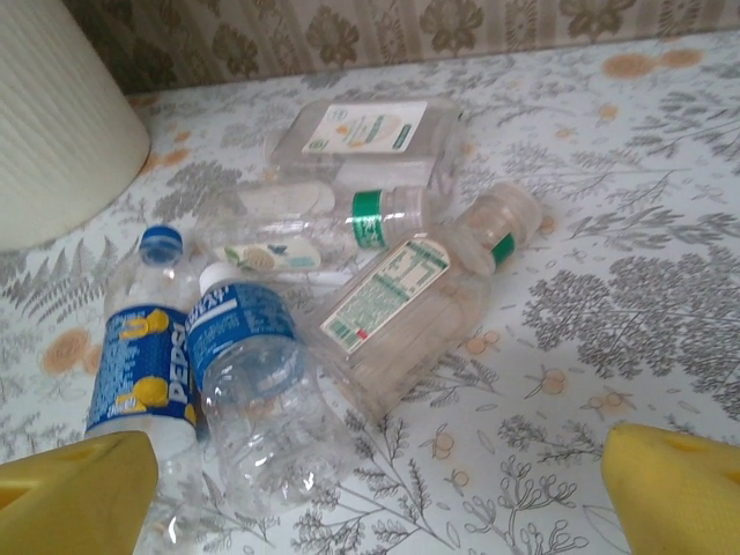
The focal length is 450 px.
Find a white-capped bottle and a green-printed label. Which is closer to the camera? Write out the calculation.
White-capped bottle: at (298, 226), depth ~ 30.2 cm
Green-printed label: at (420, 260), depth ~ 24.4 cm
Comparison: 24.4 < 30.2
Answer: green-printed label
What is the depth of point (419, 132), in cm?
32.4
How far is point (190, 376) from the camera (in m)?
0.270
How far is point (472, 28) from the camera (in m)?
0.477
